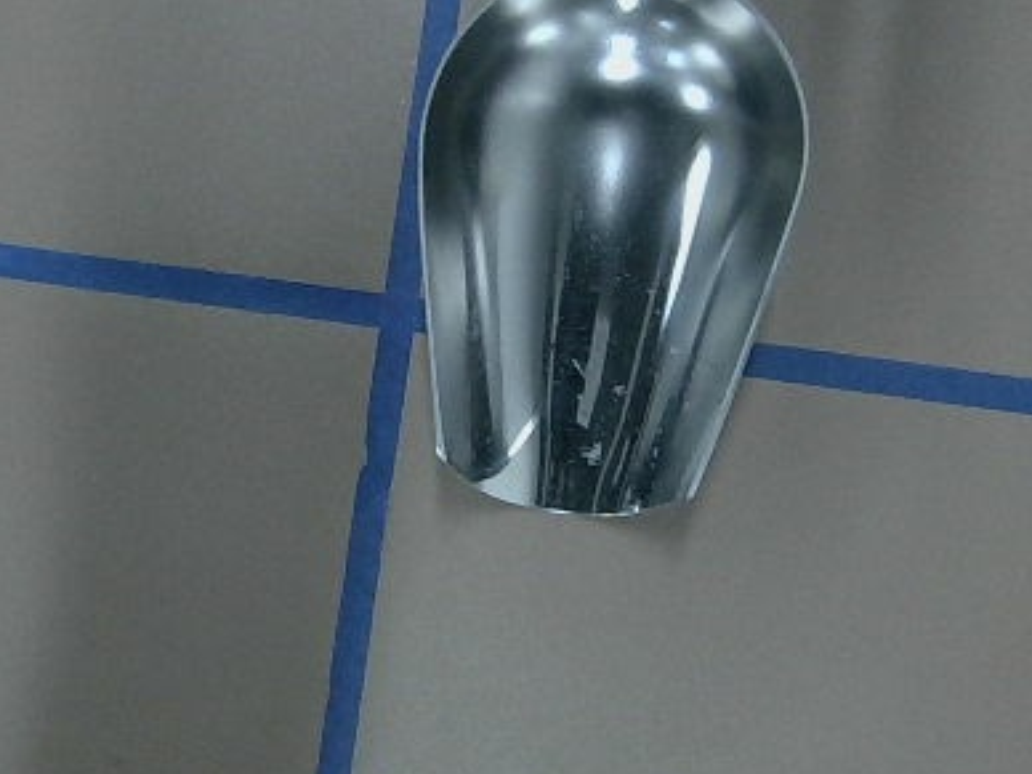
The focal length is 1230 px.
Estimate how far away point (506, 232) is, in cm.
32.0
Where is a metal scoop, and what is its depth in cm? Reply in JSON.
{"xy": [607, 269], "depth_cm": 31.7}
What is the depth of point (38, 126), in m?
0.36
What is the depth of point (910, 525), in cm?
34.1
